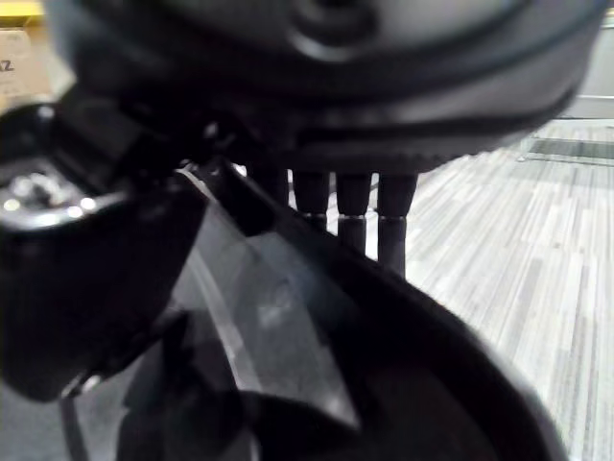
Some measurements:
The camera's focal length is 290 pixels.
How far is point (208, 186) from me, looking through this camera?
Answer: 7.2 cm
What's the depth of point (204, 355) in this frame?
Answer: 6.7 cm
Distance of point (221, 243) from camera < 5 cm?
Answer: Nope
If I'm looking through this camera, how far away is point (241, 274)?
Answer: 7.0 cm
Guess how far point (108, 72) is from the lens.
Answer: 4.1 cm
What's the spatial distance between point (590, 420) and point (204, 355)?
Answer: 74.5 cm
